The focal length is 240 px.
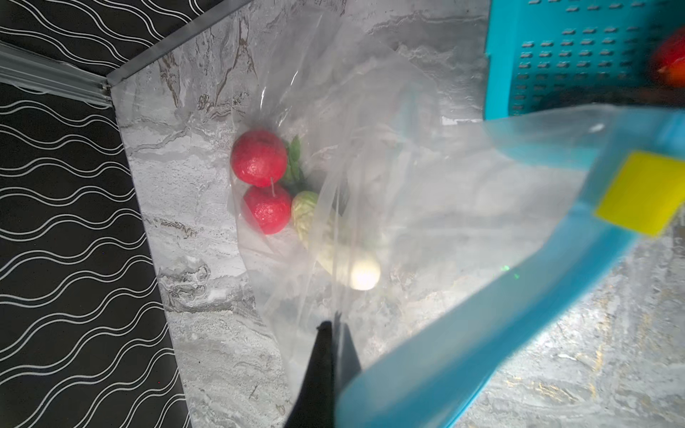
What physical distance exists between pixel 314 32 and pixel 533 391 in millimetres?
442

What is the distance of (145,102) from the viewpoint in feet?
1.212

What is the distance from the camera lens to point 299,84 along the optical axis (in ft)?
0.977

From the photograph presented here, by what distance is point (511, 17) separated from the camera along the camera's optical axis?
0.480 feet

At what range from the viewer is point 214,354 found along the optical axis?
36.6cm

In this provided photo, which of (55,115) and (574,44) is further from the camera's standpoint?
(55,115)

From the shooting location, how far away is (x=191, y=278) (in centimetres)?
36.9

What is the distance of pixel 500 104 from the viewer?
15.1cm

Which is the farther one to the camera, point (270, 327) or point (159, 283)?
point (159, 283)

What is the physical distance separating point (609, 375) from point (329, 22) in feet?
1.471

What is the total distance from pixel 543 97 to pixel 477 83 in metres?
0.059

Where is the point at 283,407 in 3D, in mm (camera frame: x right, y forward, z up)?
(-75, 338, -273)

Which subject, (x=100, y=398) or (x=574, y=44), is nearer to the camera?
(x=574, y=44)

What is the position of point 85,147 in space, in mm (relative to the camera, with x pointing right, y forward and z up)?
(-419, 398, 83)

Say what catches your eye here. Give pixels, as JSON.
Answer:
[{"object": "blue zipper", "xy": [482, 334]}]

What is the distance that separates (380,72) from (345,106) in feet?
0.170

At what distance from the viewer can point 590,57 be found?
8.49 inches

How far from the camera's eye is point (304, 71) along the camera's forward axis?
0.295 m
